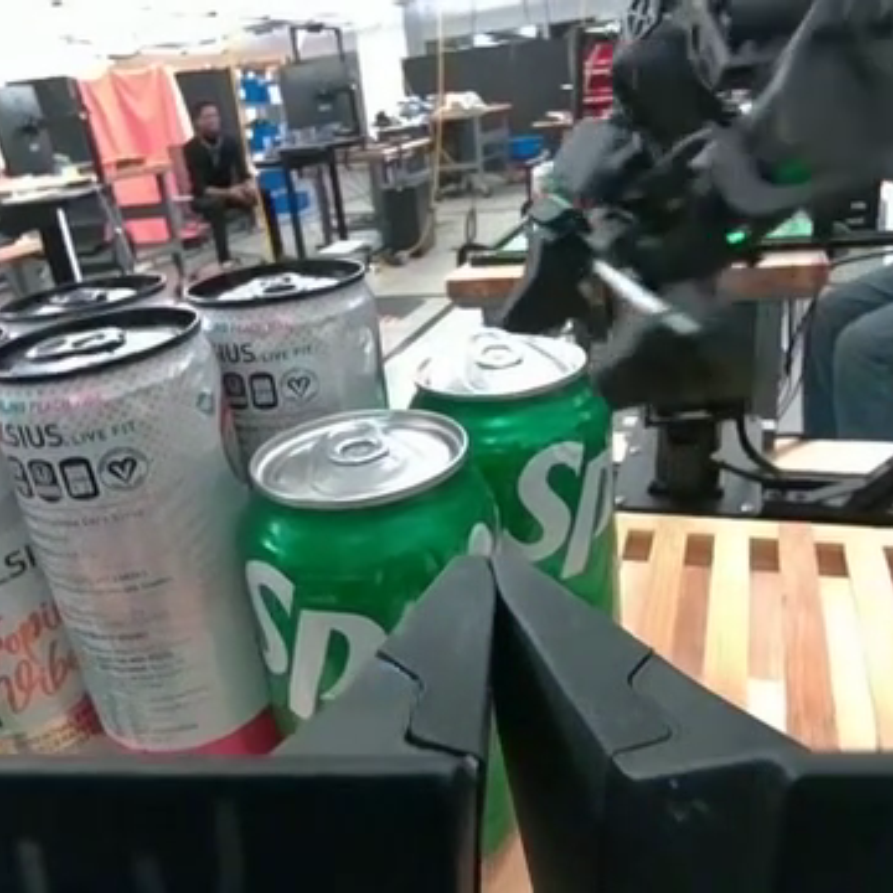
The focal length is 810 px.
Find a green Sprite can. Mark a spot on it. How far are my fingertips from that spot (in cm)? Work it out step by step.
Where the fingertips would meet: pixel (494, 593), depth ≈ 11.0 cm
Green Sprite can: pixel (373, 507), depth ≈ 17.7 cm
Ahead = object depth - fingertip depth = 17.7 - 11.0 = 6.7 cm
Right of the fingertips ≈ -2.0 cm
Down from the fingertips ≈ -0.7 cm
Straight-line distance = √(ahead² + right² + down²) = √(6.7² + (-2.0)² + (-0.7)²) = 7.0 cm
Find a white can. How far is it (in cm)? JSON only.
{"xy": [291, 311], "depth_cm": 21.9}
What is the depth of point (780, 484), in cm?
71.0
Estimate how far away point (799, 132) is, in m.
0.34
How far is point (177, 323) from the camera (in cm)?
20.7
